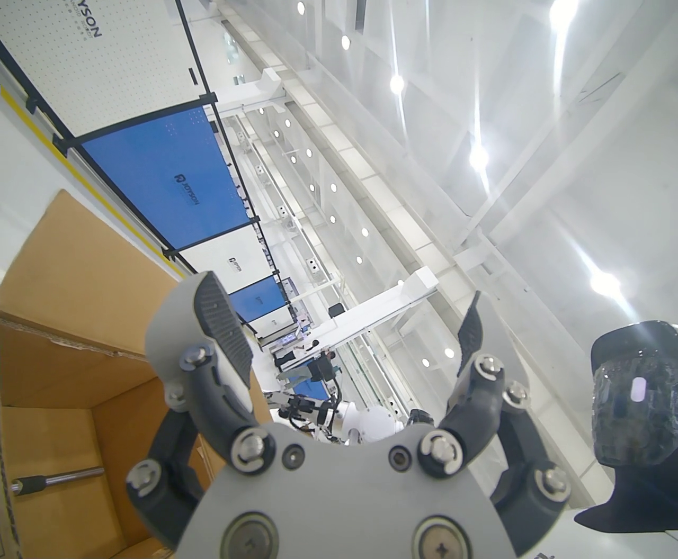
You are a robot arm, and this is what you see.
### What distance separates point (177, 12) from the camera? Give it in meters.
Around 1.49 m.

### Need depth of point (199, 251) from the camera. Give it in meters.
The depth is 3.01 m.

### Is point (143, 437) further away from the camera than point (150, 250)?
no

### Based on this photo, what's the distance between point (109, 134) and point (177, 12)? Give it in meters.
roughly 0.95 m

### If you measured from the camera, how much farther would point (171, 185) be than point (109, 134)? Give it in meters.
It's 0.52 m farther away.

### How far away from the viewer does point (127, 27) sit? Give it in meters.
It's about 1.29 m away.

